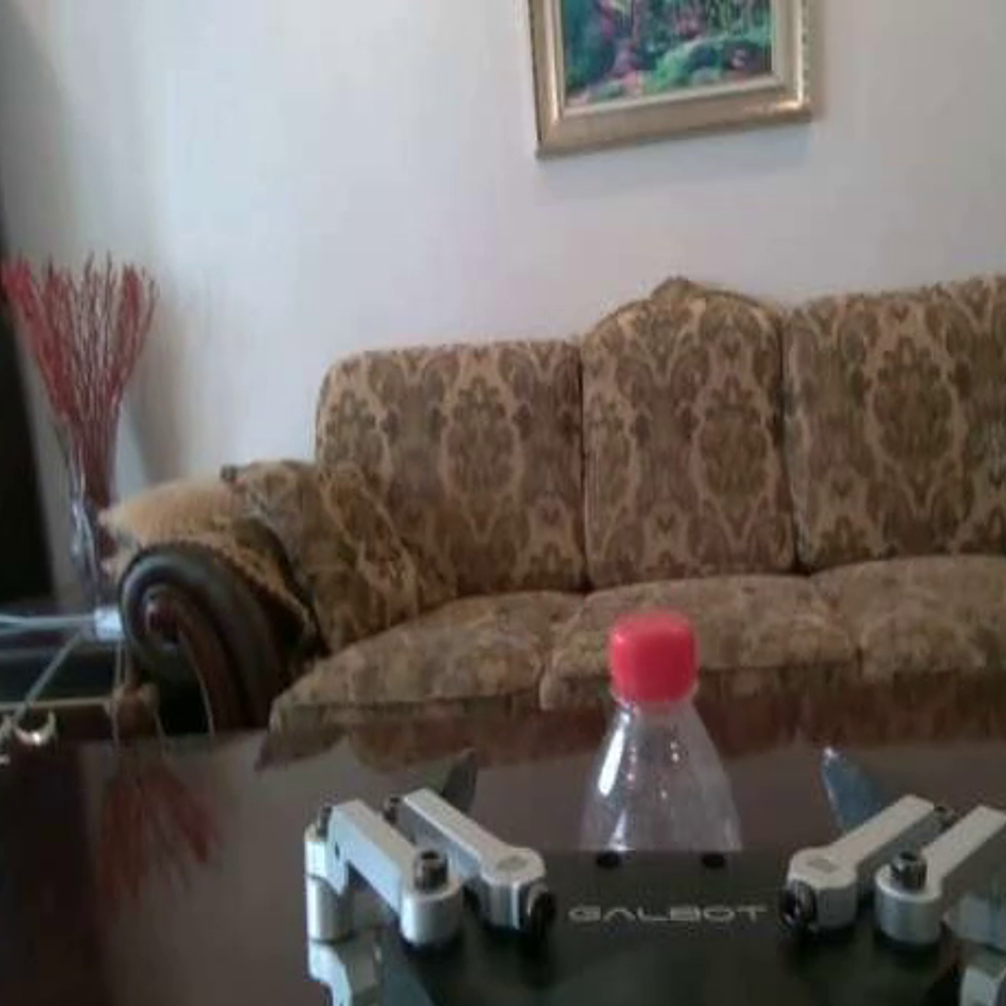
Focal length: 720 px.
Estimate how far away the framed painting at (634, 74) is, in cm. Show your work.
Actual size ≈ 77.5 cm
Edge pixels: (535, 77), (807, 71)
Apparent size = sqrt((807 - 535)^2 + (77 - 71)^2) = 272 px
Depth = focal length * actual size / apparent size = 720 * 77.5 / 272 = 205.1 cm
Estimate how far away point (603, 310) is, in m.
2.133
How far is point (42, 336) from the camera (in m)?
2.096
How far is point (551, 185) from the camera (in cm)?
211.8
